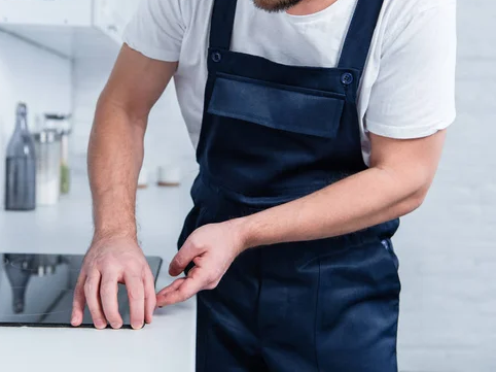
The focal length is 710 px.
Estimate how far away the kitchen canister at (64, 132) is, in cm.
250.4
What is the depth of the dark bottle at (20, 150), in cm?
209.8
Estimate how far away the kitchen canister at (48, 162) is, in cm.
223.0
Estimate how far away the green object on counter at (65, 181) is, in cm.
256.6
